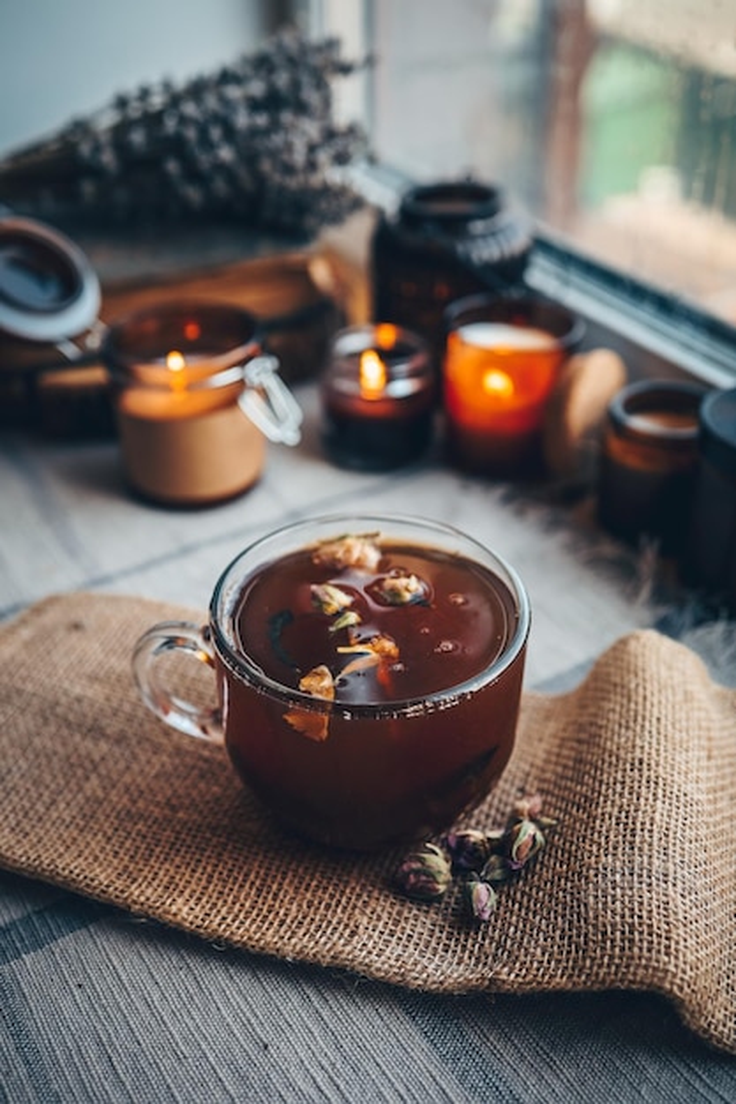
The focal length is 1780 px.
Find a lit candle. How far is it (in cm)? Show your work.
Position in the image: (187, 401)
Endpoints: (175, 305), (198, 503)
Span in the image = sqrt((198 - 175)**2 + (503 - 305)**2) = 199 px
Actual span ~ 9.9 cm
Depth = focal length * actual span / span in the image = 1780 * 9.9 / 199 = 88.6 cm
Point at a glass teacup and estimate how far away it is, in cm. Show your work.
Position in the image: (357, 674)
Endpoints: (138, 678), (519, 674)
Span in the image = sqrt((519 - 138)**2 + (678 - 674)**2) = 381 px
Actual span ~ 14.1 cm
Depth = focal length * actual span / span in the image = 1780 * 14.1 / 381 = 65.9 cm
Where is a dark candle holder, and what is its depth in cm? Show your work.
Position in the image: (378, 397)
Endpoints: (373, 469), (383, 323)
Span in the image = sqrt((383 - 373)**2 + (469 - 323)**2) = 146 px
Actual span ~ 7.6 cm
Depth = focal length * actual span / span in the image = 1780 * 7.6 / 146 = 92.7 cm
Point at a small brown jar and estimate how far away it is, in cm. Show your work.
Position in the image: (650, 462)
Endpoints: (636, 542), (659, 381)
Span in the image = sqrt((659 - 636)**2 + (542 - 381)**2) = 163 px
Actual span ~ 7.7 cm
Depth = focal length * actual span / span in the image = 1780 * 7.7 / 163 = 84.1 cm
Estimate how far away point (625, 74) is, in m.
0.97
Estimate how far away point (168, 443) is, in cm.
87.5
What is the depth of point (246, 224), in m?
1.02
